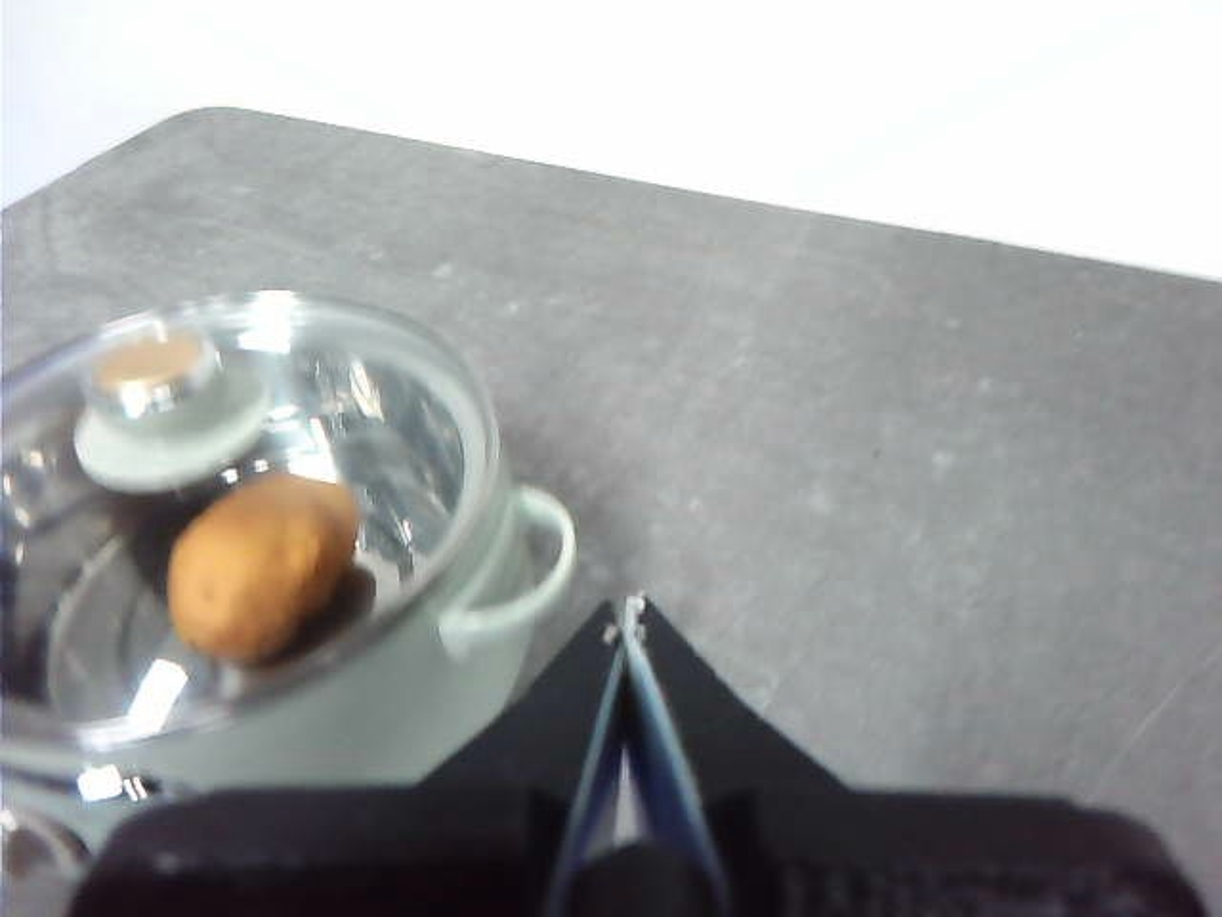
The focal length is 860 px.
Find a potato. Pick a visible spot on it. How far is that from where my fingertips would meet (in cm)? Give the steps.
Where the fingertips would meet: at (625, 622), depth: about 13.4 cm
Potato: at (260, 566), depth: about 36.1 cm
Ahead = object depth - fingertip depth = 36.1 - 13.4 = 22.7 cm
Right of the fingertips: about -15.3 cm
Down from the fingertips: about 2.0 cm
Total distance = sqrt(ahead^2 + right^2 + down^2) = sqrt(22.7^2 + (-15.3)^2 + 2.0^2) = 27.4 cm
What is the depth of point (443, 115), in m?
0.857
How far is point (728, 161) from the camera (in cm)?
77.1
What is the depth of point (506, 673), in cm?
38.2
